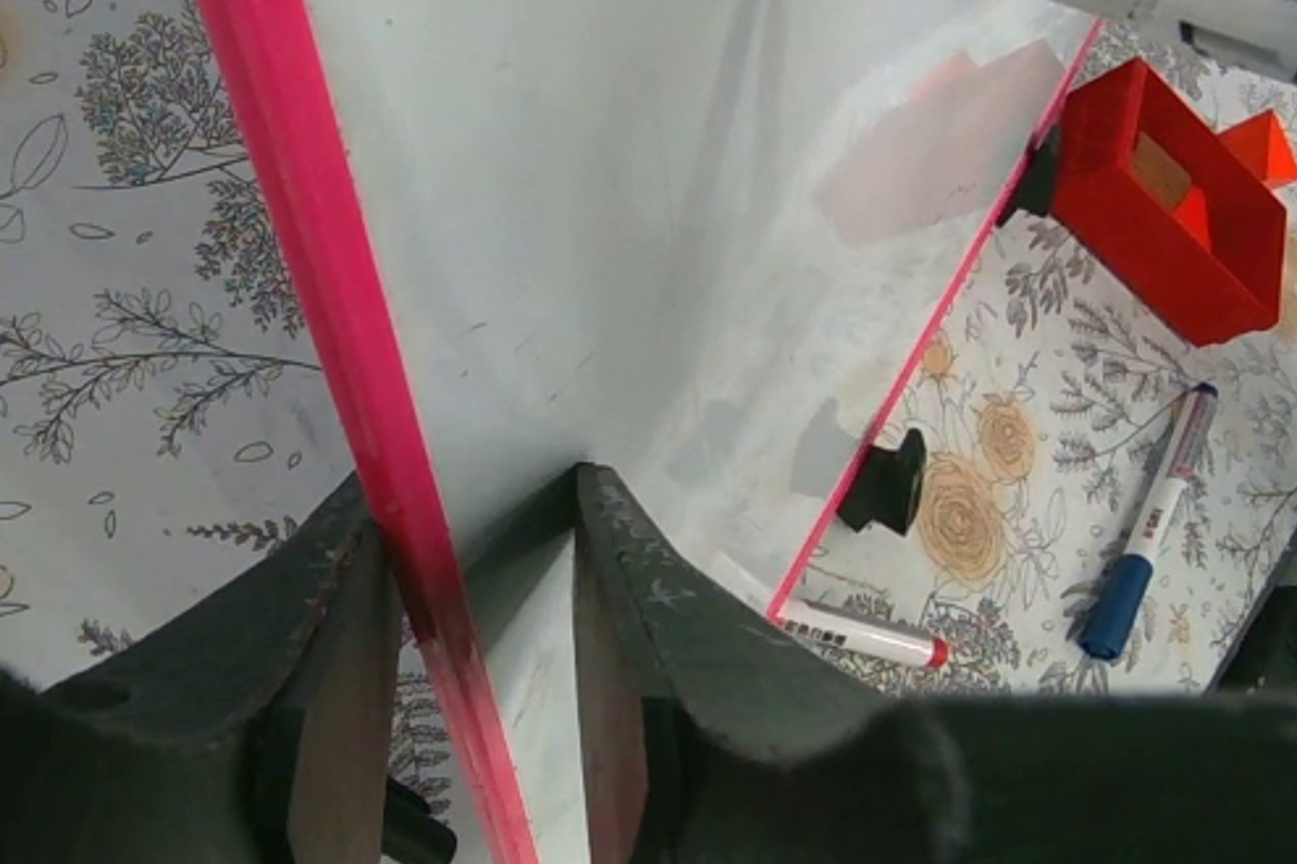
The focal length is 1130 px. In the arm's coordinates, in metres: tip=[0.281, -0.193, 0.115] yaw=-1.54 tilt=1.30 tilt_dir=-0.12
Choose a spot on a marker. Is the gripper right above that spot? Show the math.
Marker: at (1277, 27)
Where the gripper would land: (482, 490)
Offset right in the picture ≈ 0.054 m
Offset up in the picture ≈ 0.037 m
Picture right, in the arm's axes = (cos(yaw), sin(yaw)) = (cos(-1.54), sin(-1.54)) = (0.031, -1.000)
Picture up, in the arm's axes = (-sin(yaw), cos(yaw)) = (1.000, 0.031)
Move = offset right · picture right + offset up · picture up = 0.054 · (0.031, -1.000) + 0.037 · (1.000, 0.031) = (0.039, -0.053) m
Target = tip + move = (0.281, -0.193) + (0.039, -0.053) = (0.320, -0.246) m
Distance to move = √(0.039² + (-0.053)²) = 0.066 m
Lined up (within 0.02 m)? 0.066 ≥ 0.02, so no
